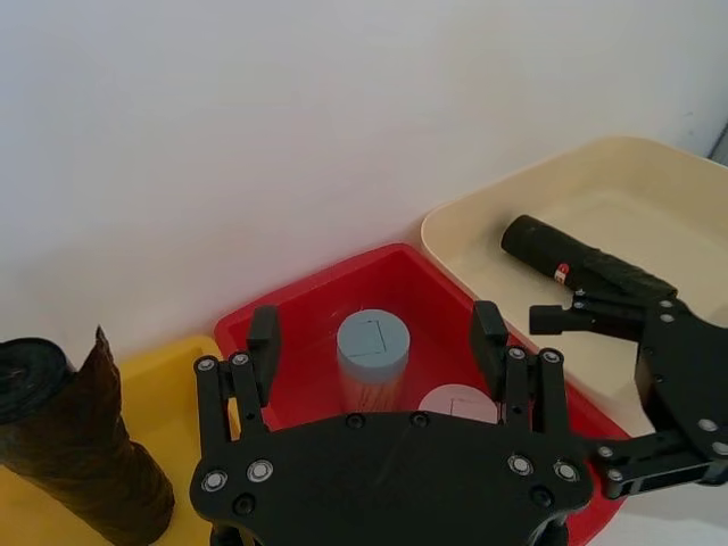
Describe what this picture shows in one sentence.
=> A black robot gripper is held over red, yellow and cream trays holding a few items, including dark rolls and a cylinder with a light grey-blue top, against a white wall.
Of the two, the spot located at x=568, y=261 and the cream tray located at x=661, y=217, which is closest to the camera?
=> spot located at x=568, y=261
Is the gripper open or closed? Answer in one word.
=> Open
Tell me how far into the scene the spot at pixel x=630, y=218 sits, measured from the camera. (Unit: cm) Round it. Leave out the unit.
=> 57
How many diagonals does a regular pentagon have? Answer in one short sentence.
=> A regular pentagon has five diagonals.
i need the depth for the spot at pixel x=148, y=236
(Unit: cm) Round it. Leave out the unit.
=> 27
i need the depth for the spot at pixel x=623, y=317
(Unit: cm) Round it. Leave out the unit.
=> 23
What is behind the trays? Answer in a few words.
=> A plain white wall
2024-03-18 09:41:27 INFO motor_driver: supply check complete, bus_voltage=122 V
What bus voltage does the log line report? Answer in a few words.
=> 122 V
